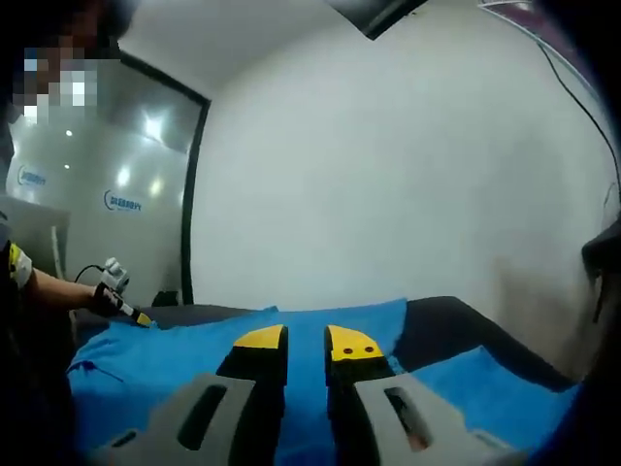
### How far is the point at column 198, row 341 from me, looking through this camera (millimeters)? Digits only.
309

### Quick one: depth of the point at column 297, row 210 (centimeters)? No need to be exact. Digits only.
78

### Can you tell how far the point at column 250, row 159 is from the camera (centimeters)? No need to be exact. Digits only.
95

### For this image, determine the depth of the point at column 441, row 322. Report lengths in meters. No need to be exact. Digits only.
0.28

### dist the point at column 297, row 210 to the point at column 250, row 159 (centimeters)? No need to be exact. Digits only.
41

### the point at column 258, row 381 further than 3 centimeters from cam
yes

